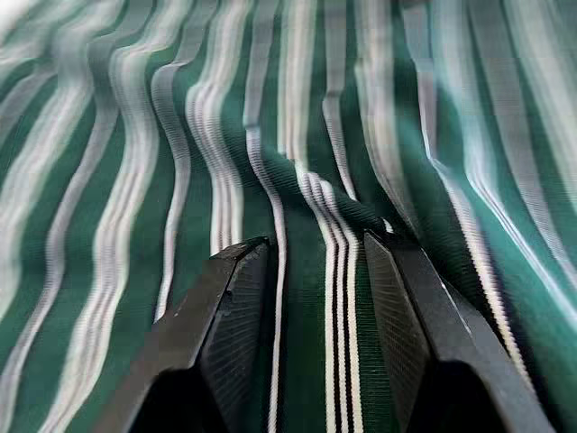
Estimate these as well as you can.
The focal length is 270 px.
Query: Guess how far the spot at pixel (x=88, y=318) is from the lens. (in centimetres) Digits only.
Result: 9.9
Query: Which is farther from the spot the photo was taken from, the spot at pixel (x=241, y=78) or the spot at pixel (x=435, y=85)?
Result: spot at pixel (x=241, y=78)
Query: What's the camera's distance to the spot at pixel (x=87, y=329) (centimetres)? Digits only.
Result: 9.7
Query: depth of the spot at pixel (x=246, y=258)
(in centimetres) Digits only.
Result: 7.7
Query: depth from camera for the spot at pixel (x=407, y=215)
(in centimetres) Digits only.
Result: 9.1
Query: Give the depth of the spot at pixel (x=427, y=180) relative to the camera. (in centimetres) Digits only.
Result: 8.8
